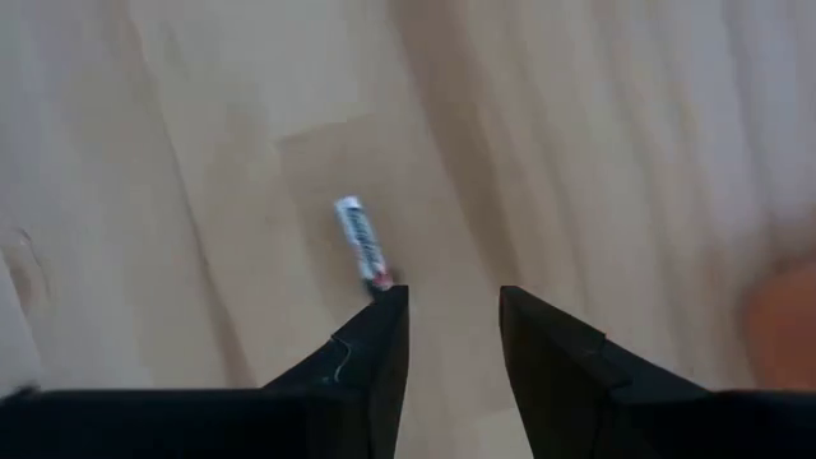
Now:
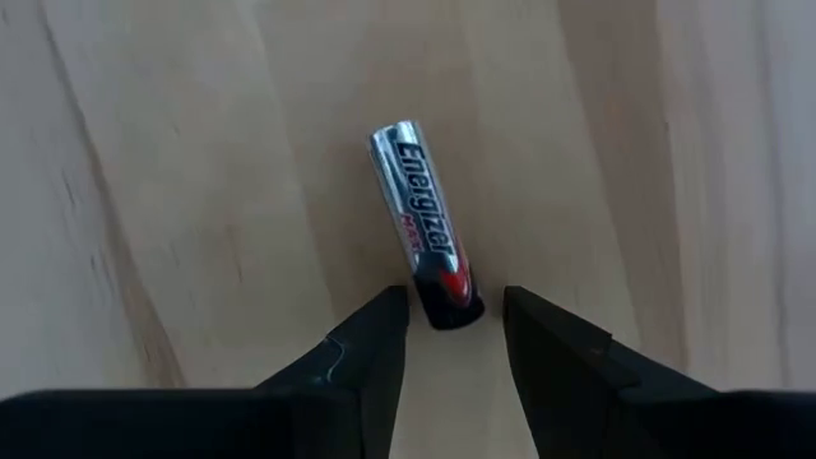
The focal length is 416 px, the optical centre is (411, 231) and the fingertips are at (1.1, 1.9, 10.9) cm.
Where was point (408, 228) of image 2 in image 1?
[357, 250]
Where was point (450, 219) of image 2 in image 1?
[377, 243]
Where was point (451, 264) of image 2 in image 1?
[380, 270]
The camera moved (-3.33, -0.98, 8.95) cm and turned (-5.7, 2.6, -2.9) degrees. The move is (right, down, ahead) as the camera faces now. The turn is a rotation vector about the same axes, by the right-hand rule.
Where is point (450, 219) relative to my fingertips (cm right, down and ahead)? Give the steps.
Same point in image 1: (377, 243)
Lens distortion: small
Corrected for the turn = (377, 243) rotated by (5.7, -2.6, 2.9) degrees = (358, 199)
Shift in x = 358 - 450 = -92 px
Pixels from centre = 358 - 411 = -53 px
Depth = (focal length * move right - pixels from centre * move ahead) / shift = (416 * (-3.33) - (-53) * 8.95) / (-92) = (-1385.28 - (-474.35)) / (-92) = -910.93 / (-92) = 9.9 cm
Right of the camera = (x - centre x) * depth / focal length = (450 - 411) * 9.9 / 416 = 0.9 cm
Down from the camera = (y - centre y) * depth / focal length = (219 - 231) * 9.9 / 416 = -0.3 cm
Offset = (right, down, depth) - fingertips = (0.9, -0.3, 9.9) - (1.1, 1.9, 10.9) = (-0.2, -2.2, -1.0) cm
Between the fingers? no
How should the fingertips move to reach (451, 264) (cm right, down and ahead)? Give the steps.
Same point in image 1: (380, 270)
Lens distortion: small
Corrected for the turn = (380, 270) rotated by (5.7, -2.6, 2.9) degrees = (360, 226)
Shift in x = 360 - 451 = -91 px
Pixels from centre = 360 - 411 = -51 px
Depth = (focal length * move right - pixels from centre * move ahead) / shift = (416 * (-3.33) - (-51) * 8.95) / (-91) = (-1385.28 - (-456.45)) / (-91) = -928.83 / (-91) = 10.2 cm
Right of the camera = (x - centre x) * depth / focal length = (451 - 411) * 10.2 / 416 = 1.0 cm
Down from the camera = (y - centre y) * depth / focal length = (264 - 231) * 10.2 / 416 = 0.8 cm
Offset = (right, down, depth) - fingertips = (1.0, 0.8, 10.2) - (1.1, 1.9, 10.9) = (-0.1, -1.1, -0.7) cm
Between the fingers? maybe
